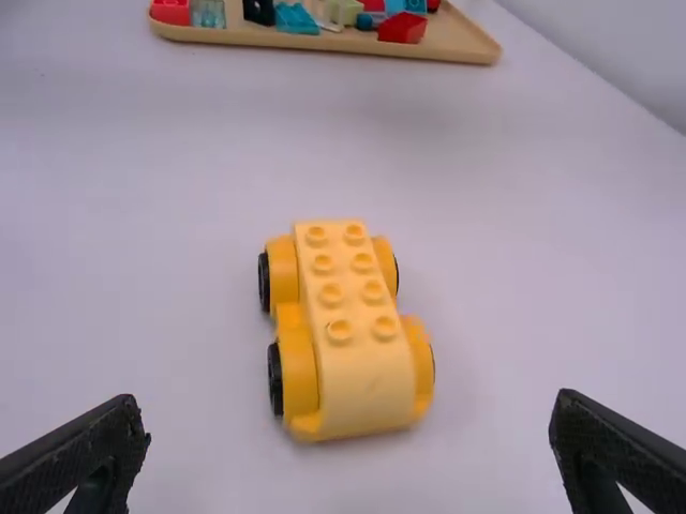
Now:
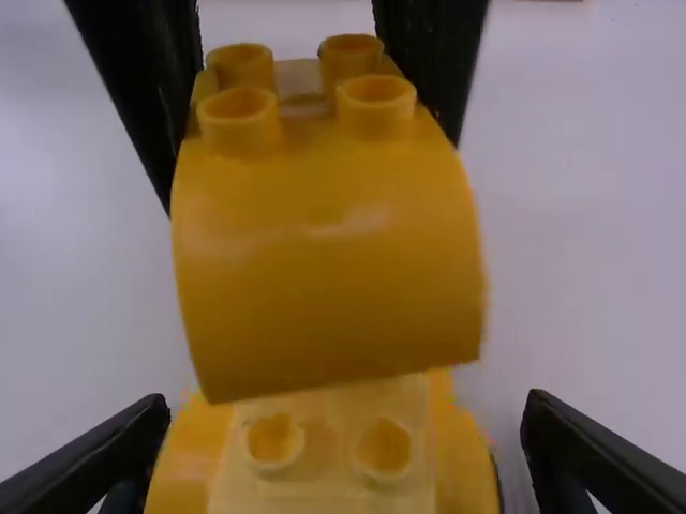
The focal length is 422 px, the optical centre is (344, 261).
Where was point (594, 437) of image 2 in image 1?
on the gripper
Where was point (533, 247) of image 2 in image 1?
[447, 238]
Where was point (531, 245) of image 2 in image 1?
[446, 237]
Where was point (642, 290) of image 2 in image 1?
[506, 261]
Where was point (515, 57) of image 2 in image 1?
[437, 111]
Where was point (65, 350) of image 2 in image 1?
[184, 294]
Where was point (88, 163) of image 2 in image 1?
[156, 180]
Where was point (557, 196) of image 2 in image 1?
[462, 208]
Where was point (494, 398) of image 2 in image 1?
[427, 314]
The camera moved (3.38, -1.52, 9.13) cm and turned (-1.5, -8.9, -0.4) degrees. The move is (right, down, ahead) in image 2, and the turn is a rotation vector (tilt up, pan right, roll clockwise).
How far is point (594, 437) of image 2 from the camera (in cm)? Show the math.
Match in image 1: it moves with the camera, so can't triangulate
Estimated depth: about 6.9 cm
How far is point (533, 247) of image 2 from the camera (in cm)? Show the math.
Match in image 1: (447, 238)
Lens distortion: small
With the camera's turn undone = (447, 238) rotated by (1.5, 8.9, 0.4) degrees = (520, 226)
Shift in y = 226 - 247 = -21 px
Pixels from centre = 226 - 261 = -35 px
Depth = (focal length * move down - pixels from centre * move ahead) / shift = (422 * (-1.52) - (-35) * 9.13) / (-21) = (-641.44 - (-319.55)) / (-21) = -321.89 / (-21) = 15.3 cm
